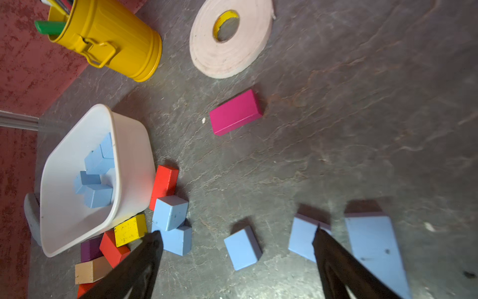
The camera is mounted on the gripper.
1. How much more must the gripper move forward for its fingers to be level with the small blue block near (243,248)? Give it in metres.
0.047 m.
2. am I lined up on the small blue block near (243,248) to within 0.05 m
no
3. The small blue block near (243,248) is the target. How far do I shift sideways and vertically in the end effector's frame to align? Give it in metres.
Right: 0.006 m, then down: 0.075 m.
